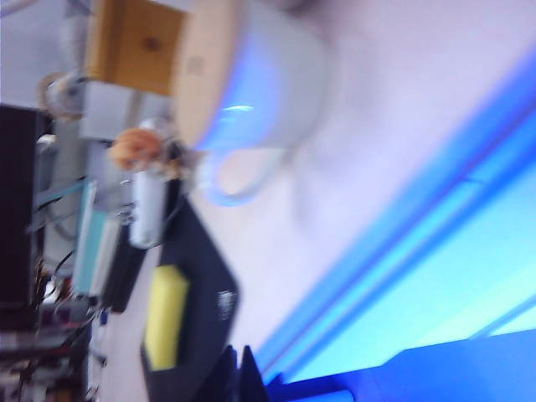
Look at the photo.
Prompt: With +z pointing forward from the camera, does the mug at (249, 84) have the lesser z coordinate compared with the sponge at (170, 285)?
Response: Yes

Prompt: If you stood in front of the camera, facing it, which way, left or right, would you turn your head to look straight at the sponge at (170, 285)?
Response: Right

Prompt: To bring the camera into contact with one of the sponge at (170, 285) or the wooden lid at (207, 48), which needs more travel?
Response: The sponge

